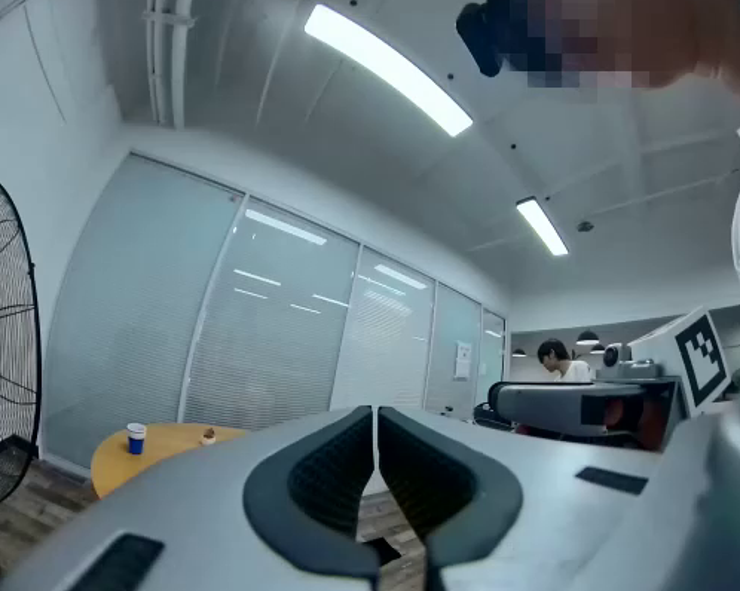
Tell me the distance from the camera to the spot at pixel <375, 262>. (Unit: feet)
7.4 ft from the camera.
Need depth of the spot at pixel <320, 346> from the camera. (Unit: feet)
It's roughly 5.9 ft from the lens.
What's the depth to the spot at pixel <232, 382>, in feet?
4.6 ft, roughly.
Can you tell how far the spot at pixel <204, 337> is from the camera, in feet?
About 4.4 ft from the camera.
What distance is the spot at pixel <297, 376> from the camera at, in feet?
The depth is 5.5 ft.
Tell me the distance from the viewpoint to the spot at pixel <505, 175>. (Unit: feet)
That's 7.8 ft.
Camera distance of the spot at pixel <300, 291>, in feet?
Its depth is about 5.9 ft.
